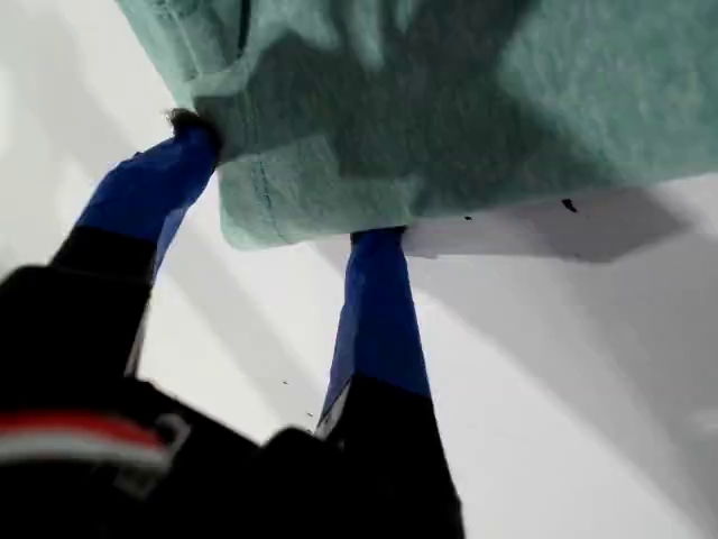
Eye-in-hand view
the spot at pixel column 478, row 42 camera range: 119 mm
